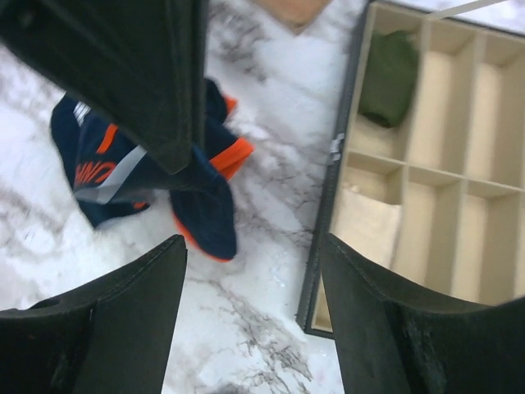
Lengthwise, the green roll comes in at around 10.0 cm.
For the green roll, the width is 5.2 cm.
